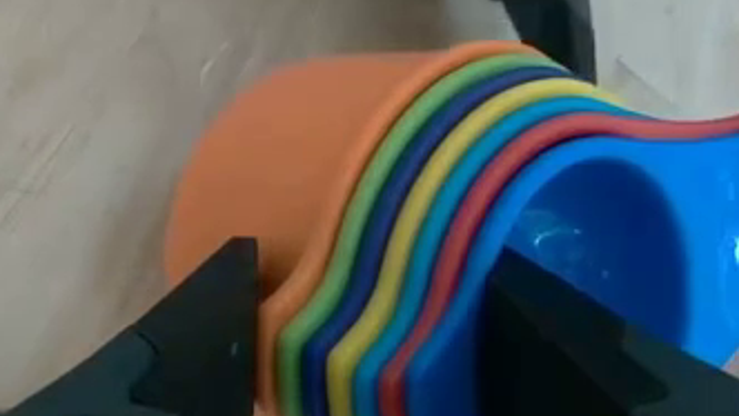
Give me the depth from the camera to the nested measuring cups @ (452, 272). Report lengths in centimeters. Its depth is about 9.5 cm.
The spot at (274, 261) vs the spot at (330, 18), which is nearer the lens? The spot at (274, 261).
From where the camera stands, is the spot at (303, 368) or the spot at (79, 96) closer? The closer one is the spot at (303, 368).
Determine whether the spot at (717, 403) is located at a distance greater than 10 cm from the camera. no
